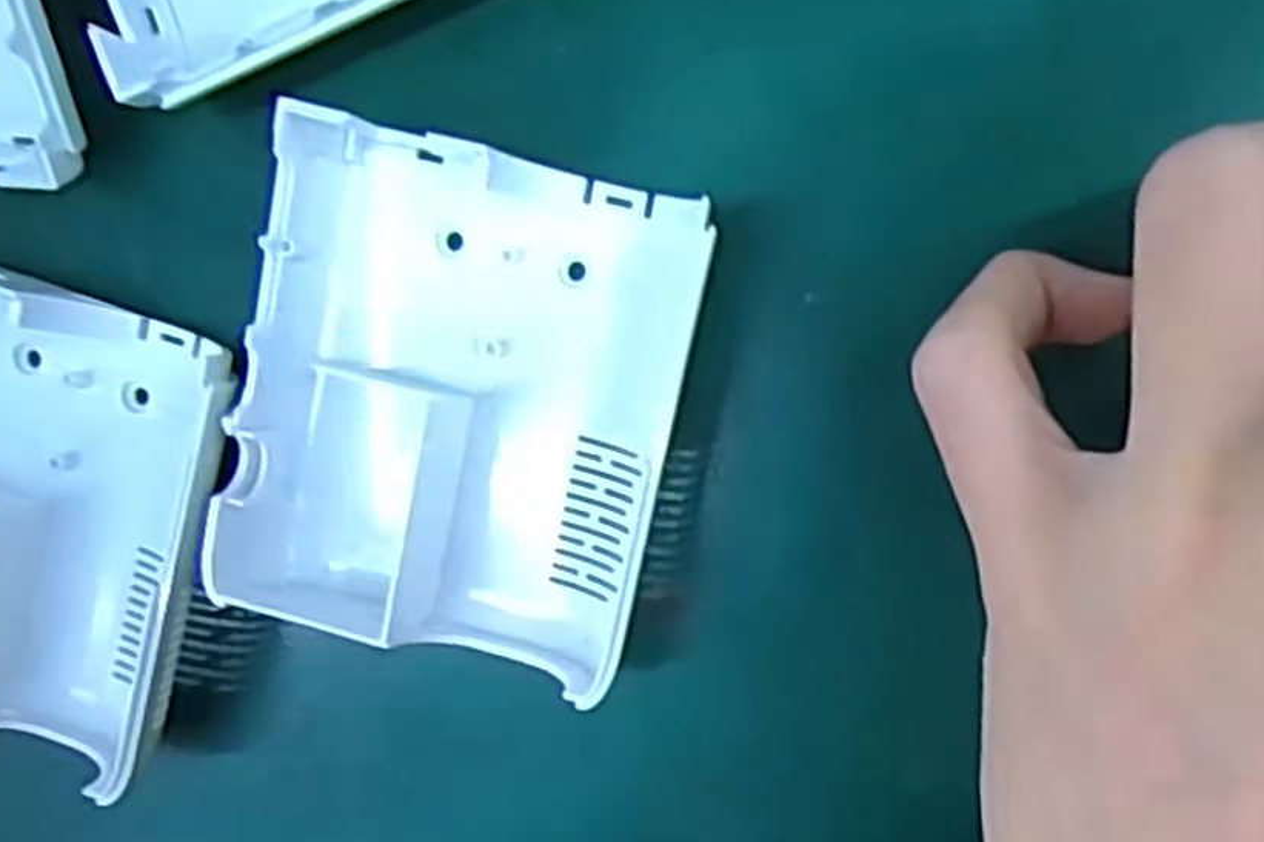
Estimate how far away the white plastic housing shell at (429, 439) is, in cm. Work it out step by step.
Opposite edges: (490, 147), (376, 648)
True size ≈ 8.3 cm
Apparent size = √((490 − 376)² + (648 − 147)²) = 514 px
Focal length ≈ 1140 px
Distance from the camera = focal length × true size ÷ apparent size = 1140 × 8.3 ÷ 514 = 18.4 cm
